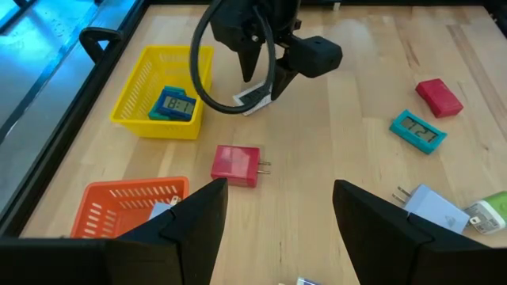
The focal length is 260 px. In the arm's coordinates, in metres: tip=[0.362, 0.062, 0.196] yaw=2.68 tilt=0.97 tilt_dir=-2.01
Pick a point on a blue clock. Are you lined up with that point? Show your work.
Blue clock: at (410, 127)
Where the gripper would land if lowered vertically: (273, 272)
Error right in the picture ≈ 0.197 m
Error up in the picture ≈ 0.176 m
Picture right, in the arm's axes = (cos(yaw), sin(yaw)) = (cos(2.68), sin(2.68)) = (-0.895, 0.445)
Picture up, in the arm's axes = (-sin(yaw), cos(yaw)) = (-0.445, -0.895)
Move = error right * picture right + error up * picture up = 0.197 * (-0.895, 0.445) + 0.176 * (-0.445, -0.895) = (-0.255, -0.070) m
Goal = tip + move = (0.362, 0.062) + (-0.255, -0.070) = (0.107, -0.008) m
Length of the move = sqrt((-0.255)^2 + (-0.070)^2) = 0.264 m
Lined up (within 0.02 m)? 0.264 >= 0.02, so no
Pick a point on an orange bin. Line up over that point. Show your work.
Orange bin: at (119, 202)
Where the gripper would land if lowered vertically: (273, 272)
Error right in the picture ≈ -0.178 m
Error up in the picture ≈ 0.071 m
Picture right, in the arm's axes = (cos(yaw), sin(yaw)) = (cos(2.68), sin(2.68)) = (-0.895, 0.445)
Picture up, in the arm's axes = (-sin(yaw), cos(yaw)) = (-0.445, -0.895)
Move = error right * picture right + error up * picture up = -0.178 * (-0.895, 0.445) + 0.071 * (-0.445, -0.895) = (0.128, -0.143) m
Goal = tip + move = (0.362, 0.062) + (0.128, -0.143) = (0.490, -0.081) m
Length of the move = sqrt(0.128^2 + (-0.143)^2) = 0.192 m
Lined up to begin with (within 0.02 m)? 0.192 >= 0.02, so no
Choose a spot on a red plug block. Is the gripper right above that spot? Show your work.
Red plug block: at (446, 106)
Where the gripper would land if lowered vertically: (273, 272)
Error right in the picture ≈ 0.256 m
Error up in the picture ≈ 0.209 m
Picture right, in the arm's axes = (cos(yaw), sin(yaw)) = (cos(2.68), sin(2.68)) = (-0.895, 0.445)
Picture up, in the arm's axes = (-sin(yaw), cos(yaw)) = (-0.445, -0.895)
Move = error right * picture right + error up * picture up = 0.256 * (-0.895, 0.445) + 0.209 * (-0.445, -0.895) = (-0.322, -0.073) m
Goal = tip + move = (0.362, 0.062) + (-0.322, -0.073) = (0.040, -0.011) m
Length of the move = sqrt((-0.322)^2 + (-0.073)^2) = 0.330 m
Lined up (within 0.02 m)? 0.330 >= 0.02, so no
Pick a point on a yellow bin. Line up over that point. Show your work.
Yellow bin: at (161, 71)
Where the gripper would land if lowered vertically: (273, 272)
Error right in the picture ≈ -0.178 m
Error up in the picture ≈ 0.304 m
Picture right, in the arm's axes = (cos(yaw), sin(yaw)) = (cos(2.68), sin(2.68)) = (-0.895, 0.445)
Picture up, in the arm's axes = (-sin(yaw), cos(yaw)) = (-0.445, -0.895)
Move = error right * picture right + error up * picture up = -0.178 * (-0.895, 0.445) + 0.304 * (-0.445, -0.895) = (0.024, -0.351) m
Goal = tip + move = (0.362, 0.062) + (0.024, -0.351) = (0.386, -0.289) m
Length of the move = sqrt(0.024^2 + (-0.351)^2) = 0.352 m
Lined up to begin with (within 0.02 m)? 0.352 >= 0.02, so no
